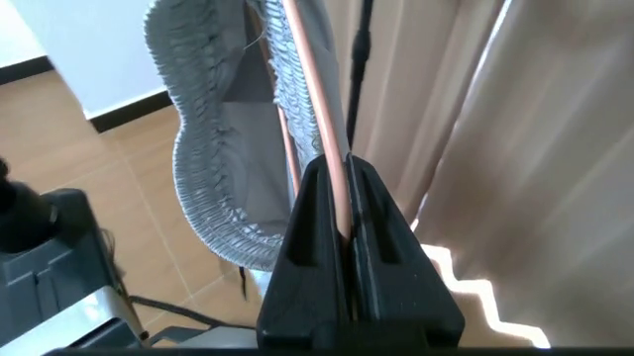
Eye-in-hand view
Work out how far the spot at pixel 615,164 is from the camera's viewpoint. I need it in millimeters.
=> Maybe 521 millimeters.
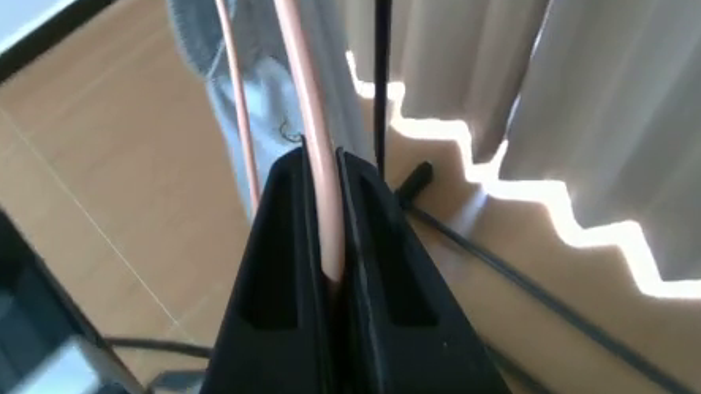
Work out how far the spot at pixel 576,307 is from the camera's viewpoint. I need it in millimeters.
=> Maybe 1000 millimeters.
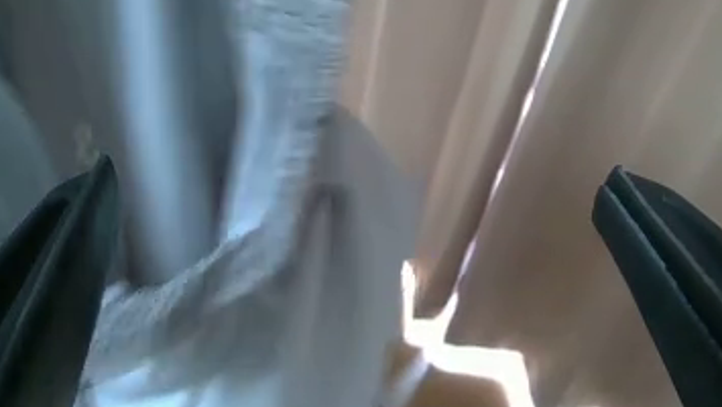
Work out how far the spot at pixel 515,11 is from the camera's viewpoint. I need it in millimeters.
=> Maybe 640 millimeters.
